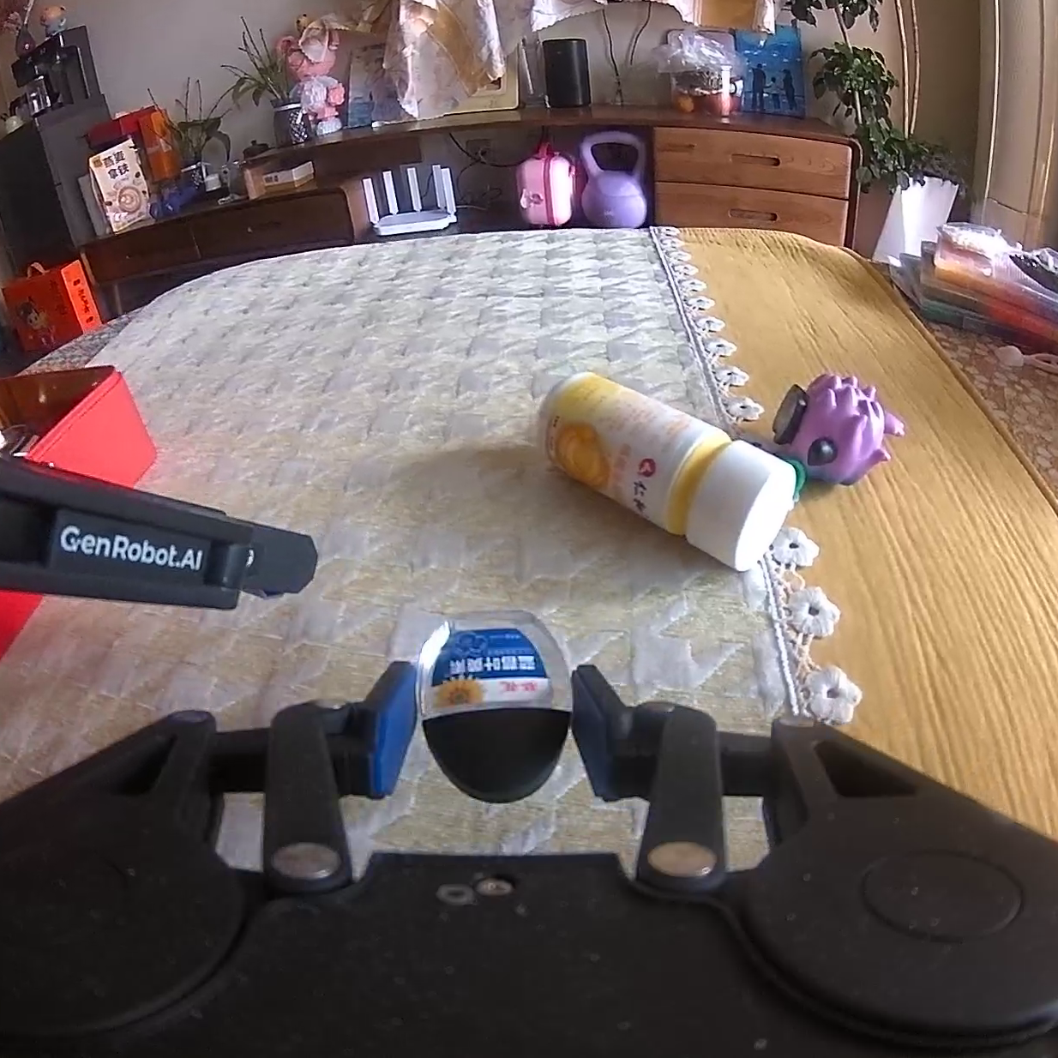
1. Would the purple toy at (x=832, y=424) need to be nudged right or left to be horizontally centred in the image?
Left.
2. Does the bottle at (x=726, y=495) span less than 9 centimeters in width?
Yes.
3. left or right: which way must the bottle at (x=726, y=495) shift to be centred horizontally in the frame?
Left.
